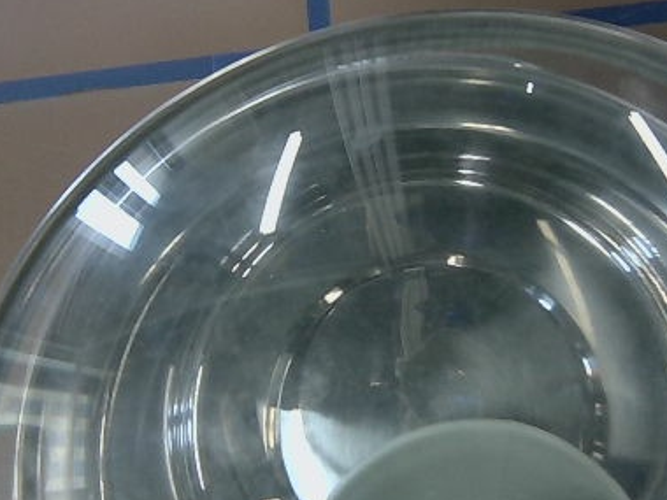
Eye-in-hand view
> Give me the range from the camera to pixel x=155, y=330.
24 cm
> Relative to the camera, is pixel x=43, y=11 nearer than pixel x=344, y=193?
no
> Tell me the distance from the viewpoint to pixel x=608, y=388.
25 cm
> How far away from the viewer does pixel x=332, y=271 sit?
26 cm
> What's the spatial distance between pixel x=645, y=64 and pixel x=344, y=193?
9 cm
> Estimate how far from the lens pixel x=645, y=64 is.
19 cm
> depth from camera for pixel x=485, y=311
26 cm
